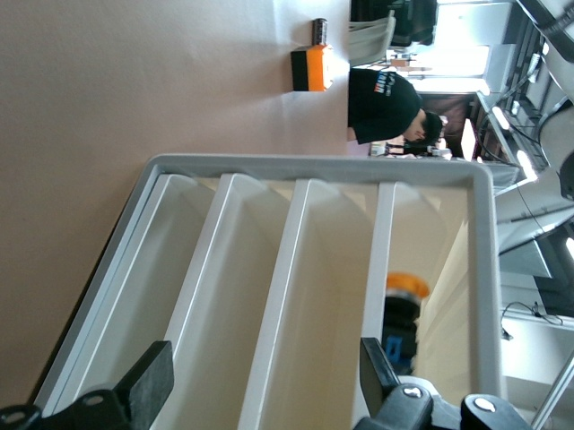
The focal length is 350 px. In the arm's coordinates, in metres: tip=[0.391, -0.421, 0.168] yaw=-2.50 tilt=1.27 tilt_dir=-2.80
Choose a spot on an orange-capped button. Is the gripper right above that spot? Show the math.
Orange-capped button: pixel (404, 300)
Spot straight below the gripper: (10, 292)
Gap right in the picture ≈ 0.088 m
Gap up in the picture ≈ -0.018 m
Picture right, in the arm's axes = (cos(yaw), sin(yaw)) = (cos(-2.50), sin(-2.50)) = (-0.801, -0.598)
Picture up, in the arm's axes = (-sin(yaw), cos(yaw)) = (0.598, -0.801)
Move = gap right × picture right + gap up × picture up = 0.088 × (-0.801, -0.598) + (-0.018) × (0.598, -0.801) = (-0.081, -0.038) m
Target = tip + move = (0.391, -0.421) + (-0.081, -0.038) = (0.310, -0.459) m
Length of the move = √((-0.081)² + (-0.038)²) = 0.089 m
Lined up (within 0.02 m)? 0.089 ≥ 0.02, so no
